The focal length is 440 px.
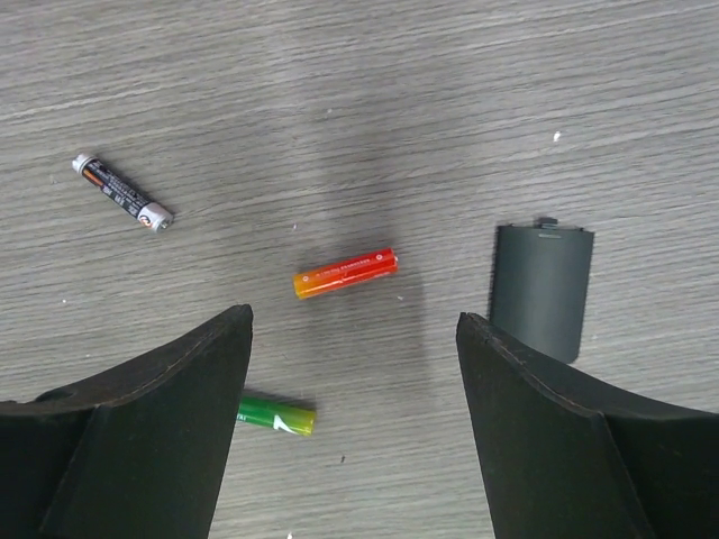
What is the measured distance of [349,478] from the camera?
0.643ft

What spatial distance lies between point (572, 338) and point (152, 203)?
18.0 centimetres

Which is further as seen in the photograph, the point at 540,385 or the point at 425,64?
the point at 425,64

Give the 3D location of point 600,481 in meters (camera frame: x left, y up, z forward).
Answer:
(-0.034, -0.031, 0.063)

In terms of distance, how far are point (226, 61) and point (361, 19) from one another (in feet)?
0.184

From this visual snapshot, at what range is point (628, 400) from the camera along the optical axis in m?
0.077

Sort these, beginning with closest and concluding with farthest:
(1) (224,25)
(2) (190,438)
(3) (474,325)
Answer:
(2) (190,438), (3) (474,325), (1) (224,25)

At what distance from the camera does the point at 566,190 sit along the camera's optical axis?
0.179 meters

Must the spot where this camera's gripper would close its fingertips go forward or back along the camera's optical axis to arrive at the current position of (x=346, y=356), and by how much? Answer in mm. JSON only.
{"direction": "forward", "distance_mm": 40}

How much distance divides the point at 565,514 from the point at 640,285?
0.140 meters

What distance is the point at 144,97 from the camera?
0.583ft

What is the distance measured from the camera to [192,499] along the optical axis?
0.332ft

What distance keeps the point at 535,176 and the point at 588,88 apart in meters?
0.040

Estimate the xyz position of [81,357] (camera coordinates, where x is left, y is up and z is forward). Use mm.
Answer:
(123, -39, 192)

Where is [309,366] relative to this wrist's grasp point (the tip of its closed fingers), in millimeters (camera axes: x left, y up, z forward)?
(19, -24, 41)

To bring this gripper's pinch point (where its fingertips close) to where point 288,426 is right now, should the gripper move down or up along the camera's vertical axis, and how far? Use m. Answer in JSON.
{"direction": "down", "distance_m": 0.048}

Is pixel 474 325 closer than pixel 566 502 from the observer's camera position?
No

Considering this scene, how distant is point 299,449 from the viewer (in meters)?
0.195

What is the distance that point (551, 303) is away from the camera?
0.180m

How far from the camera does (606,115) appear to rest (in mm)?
175

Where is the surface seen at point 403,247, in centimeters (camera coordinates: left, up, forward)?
(-1.8, 0.9, 18.3)

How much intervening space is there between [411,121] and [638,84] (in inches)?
3.59

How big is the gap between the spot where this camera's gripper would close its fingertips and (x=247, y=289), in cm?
5.9

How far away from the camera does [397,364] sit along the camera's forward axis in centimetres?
18.9

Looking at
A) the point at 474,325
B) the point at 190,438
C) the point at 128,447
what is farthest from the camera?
the point at 474,325

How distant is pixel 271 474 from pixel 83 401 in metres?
0.143

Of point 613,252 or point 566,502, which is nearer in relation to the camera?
point 566,502
